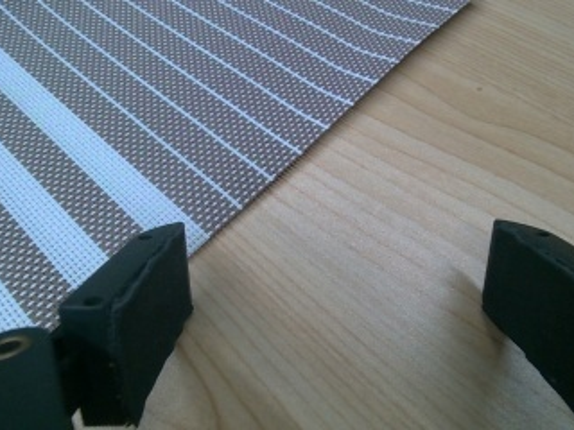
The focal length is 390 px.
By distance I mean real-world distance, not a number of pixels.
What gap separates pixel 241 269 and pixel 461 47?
0.13m

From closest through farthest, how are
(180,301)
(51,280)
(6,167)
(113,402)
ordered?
1. (113,402)
2. (180,301)
3. (51,280)
4. (6,167)

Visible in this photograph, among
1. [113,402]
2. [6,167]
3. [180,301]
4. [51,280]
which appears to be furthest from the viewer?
[6,167]

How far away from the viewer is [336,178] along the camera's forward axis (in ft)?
0.42

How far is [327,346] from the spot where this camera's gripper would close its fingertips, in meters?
0.03

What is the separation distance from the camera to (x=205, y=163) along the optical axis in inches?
5.21

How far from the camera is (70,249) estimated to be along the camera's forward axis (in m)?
0.12

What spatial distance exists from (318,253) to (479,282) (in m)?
0.05

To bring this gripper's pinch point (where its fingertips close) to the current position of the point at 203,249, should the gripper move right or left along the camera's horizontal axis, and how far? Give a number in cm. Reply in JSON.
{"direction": "left", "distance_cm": 3.8}

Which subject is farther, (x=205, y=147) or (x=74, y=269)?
(x=205, y=147)

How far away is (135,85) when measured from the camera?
0.501 feet

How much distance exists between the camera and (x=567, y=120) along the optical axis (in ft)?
0.45

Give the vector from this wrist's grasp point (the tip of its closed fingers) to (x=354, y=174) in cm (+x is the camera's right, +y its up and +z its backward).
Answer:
(0.9, 2.0, -1.7)

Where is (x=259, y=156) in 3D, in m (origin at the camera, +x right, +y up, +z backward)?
(-0.009, 0.020, -0.133)

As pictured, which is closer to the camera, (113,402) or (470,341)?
(113,402)

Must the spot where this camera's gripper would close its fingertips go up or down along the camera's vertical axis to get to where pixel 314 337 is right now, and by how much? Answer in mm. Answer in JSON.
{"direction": "down", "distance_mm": 26}

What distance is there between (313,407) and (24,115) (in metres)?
0.14

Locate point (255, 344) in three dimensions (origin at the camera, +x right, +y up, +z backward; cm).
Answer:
(-0.8, -3.4, -10.4)

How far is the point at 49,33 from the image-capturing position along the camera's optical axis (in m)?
0.17

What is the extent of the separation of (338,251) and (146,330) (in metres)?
0.06

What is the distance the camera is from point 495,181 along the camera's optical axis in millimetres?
126

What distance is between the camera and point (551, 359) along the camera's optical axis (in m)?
0.07

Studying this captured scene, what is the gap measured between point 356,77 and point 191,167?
0.237 ft

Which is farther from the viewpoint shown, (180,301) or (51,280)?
(51,280)

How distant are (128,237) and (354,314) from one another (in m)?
0.07

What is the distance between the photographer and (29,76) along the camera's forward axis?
0.516ft

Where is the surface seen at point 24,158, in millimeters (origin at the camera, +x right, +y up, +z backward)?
(-90, 19, -137)
